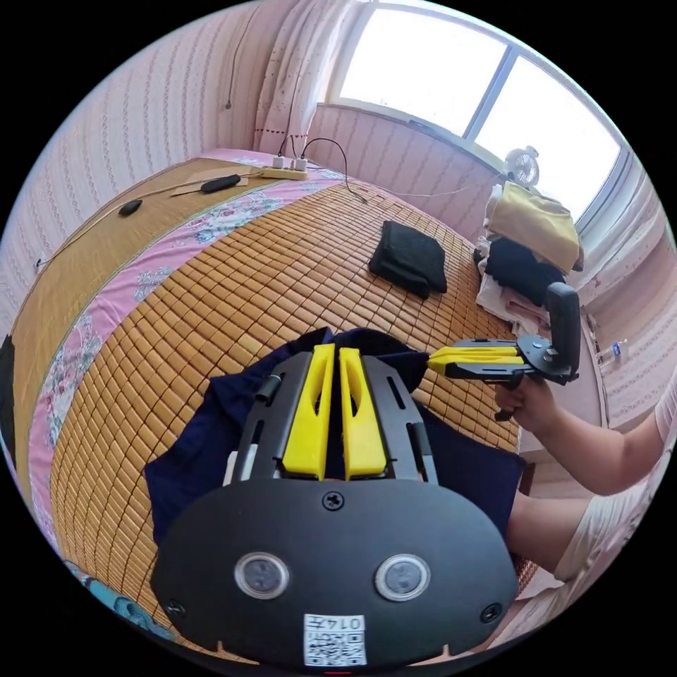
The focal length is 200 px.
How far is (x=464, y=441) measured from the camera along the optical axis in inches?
14.71

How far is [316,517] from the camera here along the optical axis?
41 millimetres

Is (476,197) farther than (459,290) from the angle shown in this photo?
Yes

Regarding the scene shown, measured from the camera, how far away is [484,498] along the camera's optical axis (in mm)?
310

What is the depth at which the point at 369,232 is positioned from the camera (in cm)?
67.6

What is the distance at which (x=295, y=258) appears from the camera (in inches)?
20.60

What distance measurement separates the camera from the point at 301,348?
0.380m

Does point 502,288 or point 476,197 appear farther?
point 476,197

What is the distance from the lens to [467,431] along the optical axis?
394 millimetres

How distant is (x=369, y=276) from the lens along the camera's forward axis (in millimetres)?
554

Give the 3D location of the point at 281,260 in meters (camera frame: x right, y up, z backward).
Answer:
(-0.175, 0.231, -0.509)

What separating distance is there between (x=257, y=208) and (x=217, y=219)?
0.160 meters

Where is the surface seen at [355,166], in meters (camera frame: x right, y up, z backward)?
(0.099, 1.565, -1.330)

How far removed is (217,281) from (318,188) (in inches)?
29.03

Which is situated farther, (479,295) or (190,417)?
(479,295)

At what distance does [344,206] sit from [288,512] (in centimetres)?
95.5

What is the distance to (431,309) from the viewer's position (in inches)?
21.71

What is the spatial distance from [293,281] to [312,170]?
101.1 cm

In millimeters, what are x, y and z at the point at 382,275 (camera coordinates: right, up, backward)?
(112, 198, -548)

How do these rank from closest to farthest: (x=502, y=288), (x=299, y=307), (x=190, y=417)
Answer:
(x=190, y=417) < (x=299, y=307) < (x=502, y=288)

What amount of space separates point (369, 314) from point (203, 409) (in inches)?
16.30

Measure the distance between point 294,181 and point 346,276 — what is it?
0.755 metres

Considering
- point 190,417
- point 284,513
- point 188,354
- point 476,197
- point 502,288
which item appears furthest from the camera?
point 476,197
